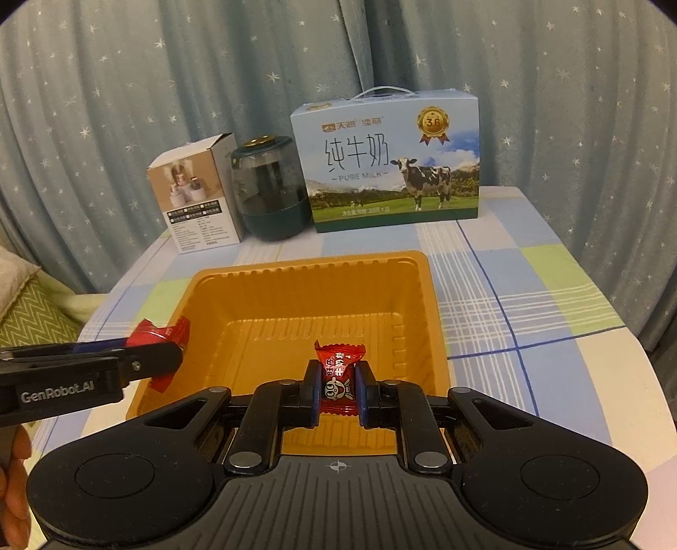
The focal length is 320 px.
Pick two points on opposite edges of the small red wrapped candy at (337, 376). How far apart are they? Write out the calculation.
Physical size ≈ 3.3 cm
Endpoints: (334, 414), (340, 343)
Size in pixels = √((340 - 334)² + (414 - 343)²) = 71 px
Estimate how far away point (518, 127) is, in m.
0.528
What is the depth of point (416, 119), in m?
0.391
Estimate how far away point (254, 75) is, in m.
0.570
